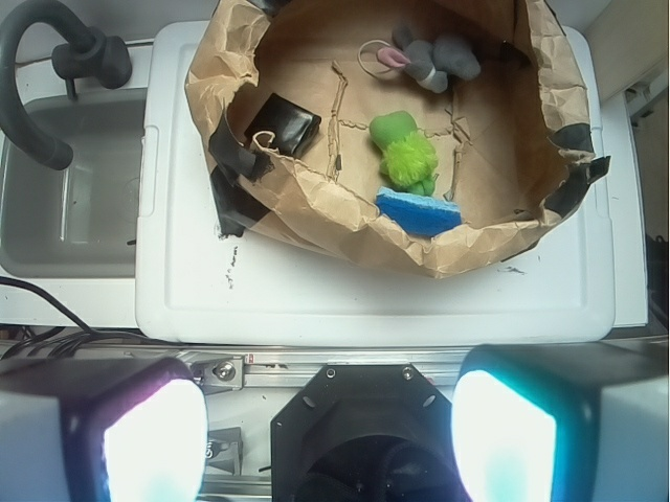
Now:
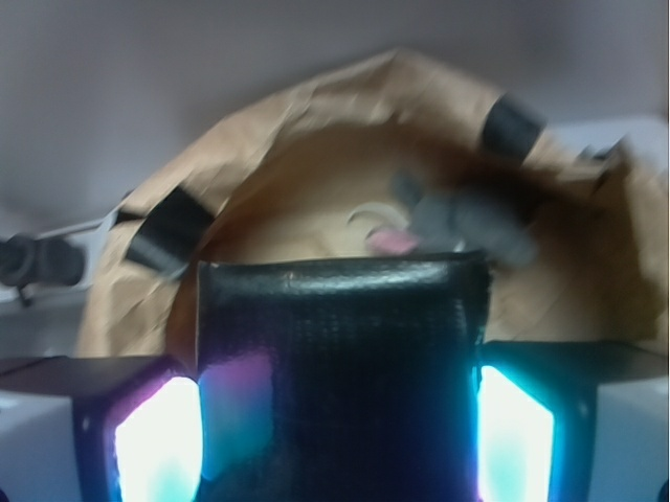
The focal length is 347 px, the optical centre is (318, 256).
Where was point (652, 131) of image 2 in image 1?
[570, 36]
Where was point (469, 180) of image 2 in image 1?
[445, 32]
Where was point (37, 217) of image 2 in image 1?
[103, 22]
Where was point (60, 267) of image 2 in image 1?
[118, 60]
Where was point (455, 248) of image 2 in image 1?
[432, 68]
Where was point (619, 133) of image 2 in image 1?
hidden
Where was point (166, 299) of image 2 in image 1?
[259, 32]
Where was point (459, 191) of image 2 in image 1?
[438, 38]
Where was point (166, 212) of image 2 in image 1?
out of view
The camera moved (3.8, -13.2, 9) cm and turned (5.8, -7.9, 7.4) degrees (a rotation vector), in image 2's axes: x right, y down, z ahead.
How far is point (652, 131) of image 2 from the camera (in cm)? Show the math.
In image 1: (570, 36)
Lens distortion: too large to triangulate
Estimated depth ≈ 20.0 cm
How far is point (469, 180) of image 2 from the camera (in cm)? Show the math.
In image 1: (445, 32)
Lens distortion: too large to triangulate
Estimated depth ≈ 19.2 cm
